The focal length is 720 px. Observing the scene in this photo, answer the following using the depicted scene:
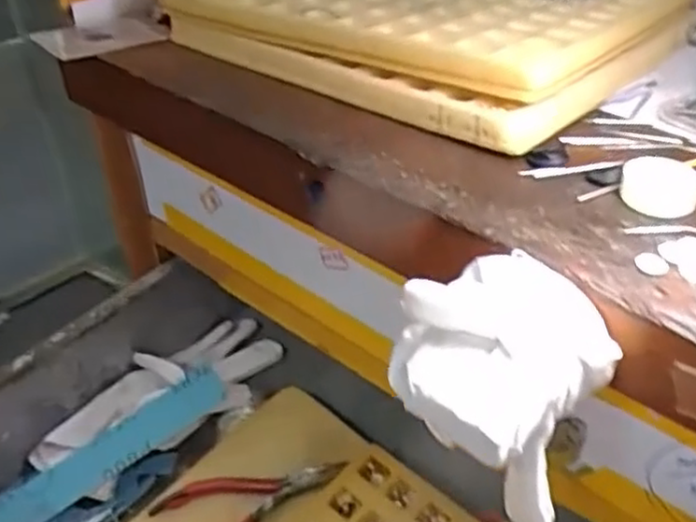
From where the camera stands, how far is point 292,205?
37.1cm

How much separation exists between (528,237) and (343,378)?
29.0 centimetres

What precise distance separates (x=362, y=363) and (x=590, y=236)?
0.619 ft

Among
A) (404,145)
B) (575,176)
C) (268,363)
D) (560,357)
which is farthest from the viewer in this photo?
(268,363)

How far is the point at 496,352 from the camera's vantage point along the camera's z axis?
24.2 centimetres

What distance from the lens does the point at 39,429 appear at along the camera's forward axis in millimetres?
550

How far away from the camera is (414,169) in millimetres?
326

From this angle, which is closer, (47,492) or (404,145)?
(404,145)

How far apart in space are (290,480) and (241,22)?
0.932 ft

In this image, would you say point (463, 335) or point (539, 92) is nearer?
point (463, 335)

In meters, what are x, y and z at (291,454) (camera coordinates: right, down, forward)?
(-0.034, 0.127, 0.498)

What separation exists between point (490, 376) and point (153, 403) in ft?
1.099

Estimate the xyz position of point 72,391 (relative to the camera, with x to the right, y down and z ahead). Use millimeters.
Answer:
(-183, 89, 545)

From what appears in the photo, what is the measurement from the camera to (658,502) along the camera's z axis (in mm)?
295

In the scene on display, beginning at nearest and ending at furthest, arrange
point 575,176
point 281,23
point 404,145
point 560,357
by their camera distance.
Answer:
point 560,357 < point 575,176 < point 404,145 < point 281,23

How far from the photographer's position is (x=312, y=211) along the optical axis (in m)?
0.362

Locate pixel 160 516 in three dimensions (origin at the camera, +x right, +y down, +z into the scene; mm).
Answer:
(-112, 159, 489)

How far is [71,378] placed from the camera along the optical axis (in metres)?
0.540

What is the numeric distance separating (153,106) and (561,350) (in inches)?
11.22

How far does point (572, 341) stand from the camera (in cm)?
23.8

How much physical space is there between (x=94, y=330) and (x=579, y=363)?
1.306 feet

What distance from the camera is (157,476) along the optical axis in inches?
21.05

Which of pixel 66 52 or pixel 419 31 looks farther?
pixel 66 52
